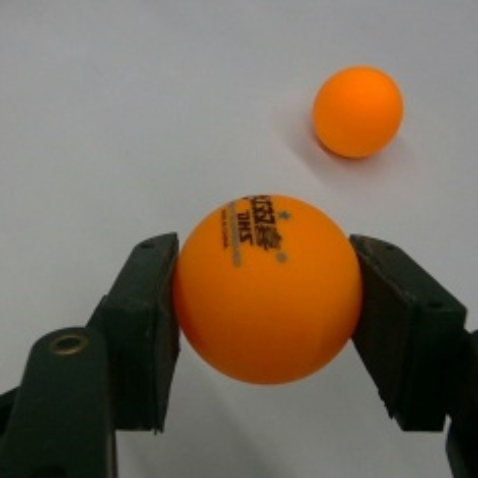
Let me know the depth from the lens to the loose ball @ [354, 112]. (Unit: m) Approx. 0.188 m.
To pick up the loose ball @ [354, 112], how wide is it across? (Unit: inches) Approx. 1.5 in.
